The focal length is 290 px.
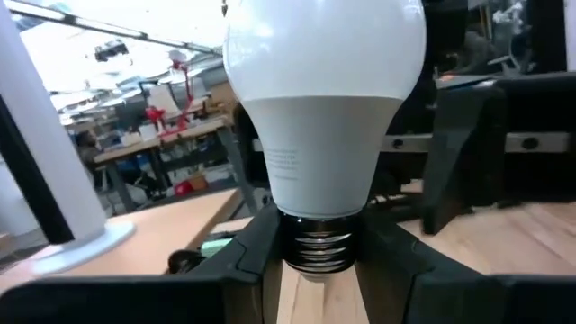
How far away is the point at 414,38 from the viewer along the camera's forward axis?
7.8 centimetres

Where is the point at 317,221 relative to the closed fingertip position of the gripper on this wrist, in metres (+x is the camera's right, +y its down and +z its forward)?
(-0.002, -0.002, -0.023)

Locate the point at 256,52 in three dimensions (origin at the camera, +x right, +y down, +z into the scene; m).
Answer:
(-0.009, -0.029, 0.075)

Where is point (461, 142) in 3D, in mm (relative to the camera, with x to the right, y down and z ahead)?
(68, -9, 115)

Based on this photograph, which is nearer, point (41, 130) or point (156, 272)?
point (156, 272)

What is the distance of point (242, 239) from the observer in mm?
73

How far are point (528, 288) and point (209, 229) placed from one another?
2.938 feet

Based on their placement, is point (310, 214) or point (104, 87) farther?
point (104, 87)

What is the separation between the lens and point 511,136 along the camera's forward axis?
0.457 ft

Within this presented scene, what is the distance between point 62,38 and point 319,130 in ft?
16.067

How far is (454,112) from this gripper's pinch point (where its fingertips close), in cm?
7.8

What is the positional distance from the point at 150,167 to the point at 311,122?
3.547 metres

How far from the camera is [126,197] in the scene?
9.276 feet

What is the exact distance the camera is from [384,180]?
183 millimetres

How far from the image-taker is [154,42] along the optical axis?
399.1cm

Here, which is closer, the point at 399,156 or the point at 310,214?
the point at 310,214

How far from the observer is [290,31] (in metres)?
0.071

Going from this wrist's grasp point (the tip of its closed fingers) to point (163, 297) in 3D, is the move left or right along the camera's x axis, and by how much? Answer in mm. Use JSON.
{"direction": "left", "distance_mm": 25}

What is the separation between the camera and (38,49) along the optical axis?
361.6 centimetres

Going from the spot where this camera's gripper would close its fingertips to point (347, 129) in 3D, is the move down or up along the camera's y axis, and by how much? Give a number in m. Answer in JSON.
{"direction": "up", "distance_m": 0.029}

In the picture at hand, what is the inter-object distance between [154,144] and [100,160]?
0.589 m

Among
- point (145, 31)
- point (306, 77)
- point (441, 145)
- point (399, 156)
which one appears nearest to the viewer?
point (306, 77)

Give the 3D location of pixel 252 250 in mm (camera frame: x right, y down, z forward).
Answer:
(-9, 20, 68)

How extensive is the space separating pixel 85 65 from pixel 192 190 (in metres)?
2.605

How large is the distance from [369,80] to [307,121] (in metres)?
0.019

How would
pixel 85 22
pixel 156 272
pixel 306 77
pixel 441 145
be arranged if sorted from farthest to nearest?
pixel 85 22 → pixel 156 272 → pixel 441 145 → pixel 306 77

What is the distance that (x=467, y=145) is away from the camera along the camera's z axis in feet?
0.385
